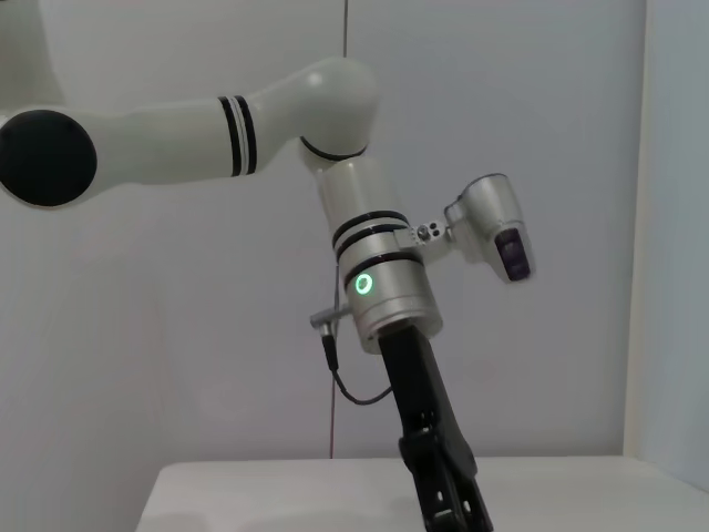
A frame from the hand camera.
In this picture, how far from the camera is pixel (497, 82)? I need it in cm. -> The camera sees pixel (497, 82) at a depth of 76.7 cm.
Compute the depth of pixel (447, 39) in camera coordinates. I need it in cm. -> Seen from the camera, pixel (447, 39) lies at a depth of 75.3 cm.
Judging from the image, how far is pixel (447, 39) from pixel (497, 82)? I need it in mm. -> Measured point to point, pixel (447, 39) and pixel (497, 82) are 76 mm apart.
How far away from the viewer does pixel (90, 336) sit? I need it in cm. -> The range from the camera to pixel (90, 336) is 71.9 cm.
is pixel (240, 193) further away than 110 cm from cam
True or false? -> false
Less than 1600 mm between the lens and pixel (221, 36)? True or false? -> true
